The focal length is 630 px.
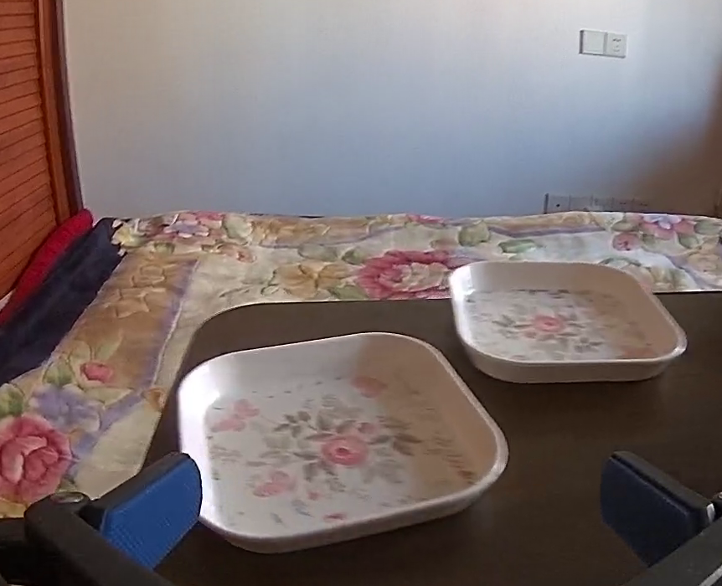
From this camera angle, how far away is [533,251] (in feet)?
4.202

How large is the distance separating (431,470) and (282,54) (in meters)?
1.903

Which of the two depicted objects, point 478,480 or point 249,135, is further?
point 249,135

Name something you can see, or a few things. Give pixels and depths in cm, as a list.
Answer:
- dark table (691,446): 29.8 cm
- floral cover (314,254): 128.2 cm

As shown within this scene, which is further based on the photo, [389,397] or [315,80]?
[315,80]

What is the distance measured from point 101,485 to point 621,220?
1.234 meters

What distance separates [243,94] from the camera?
2013mm

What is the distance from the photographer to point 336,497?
0.925 ft

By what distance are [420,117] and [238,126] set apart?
61.9 cm

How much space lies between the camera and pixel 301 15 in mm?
1909

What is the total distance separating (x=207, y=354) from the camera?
40.6 centimetres

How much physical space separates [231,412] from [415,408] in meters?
0.103

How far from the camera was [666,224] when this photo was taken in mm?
1370

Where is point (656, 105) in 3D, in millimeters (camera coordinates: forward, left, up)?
(2009, -1051, 687)

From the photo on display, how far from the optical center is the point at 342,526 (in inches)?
9.82

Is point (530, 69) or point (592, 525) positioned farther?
point (530, 69)

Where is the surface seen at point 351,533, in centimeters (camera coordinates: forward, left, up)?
(25.4, 0.5, -10.3)

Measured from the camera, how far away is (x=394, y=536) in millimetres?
261
